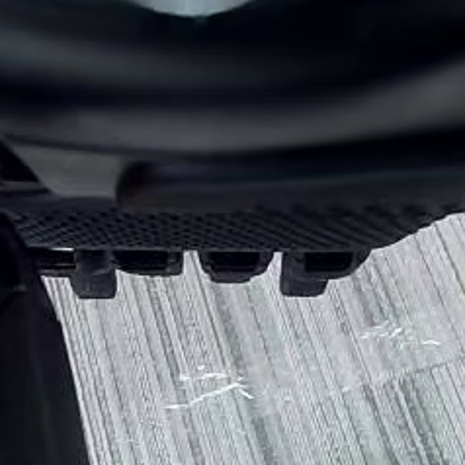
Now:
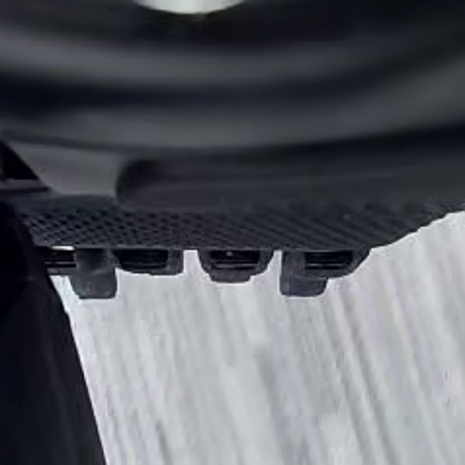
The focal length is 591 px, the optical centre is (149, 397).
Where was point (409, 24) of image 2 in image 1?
on the gripper
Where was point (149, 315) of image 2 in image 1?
out of view
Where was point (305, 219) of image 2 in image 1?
on the gripper
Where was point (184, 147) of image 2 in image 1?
on the gripper
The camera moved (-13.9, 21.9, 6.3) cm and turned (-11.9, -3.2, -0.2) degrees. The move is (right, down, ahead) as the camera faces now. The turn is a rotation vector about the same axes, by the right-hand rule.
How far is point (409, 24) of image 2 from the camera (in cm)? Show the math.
Same point in image 1: it moves with the camera, so can't triangulate
Depth: about 4.2 cm
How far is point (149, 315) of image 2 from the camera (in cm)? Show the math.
Same point in image 1: out of view, so can't triangulate
Depth: about 65.7 cm
